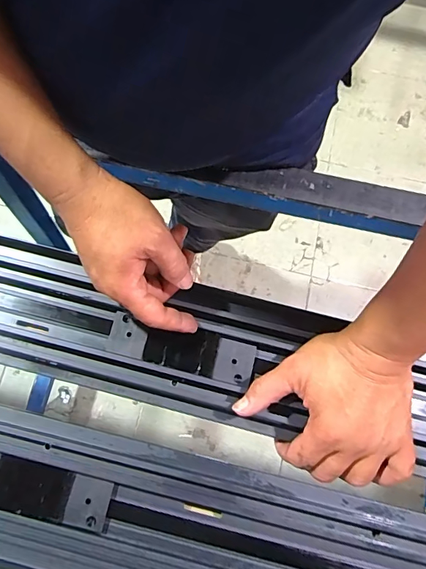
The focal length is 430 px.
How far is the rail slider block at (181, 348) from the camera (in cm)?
41.0
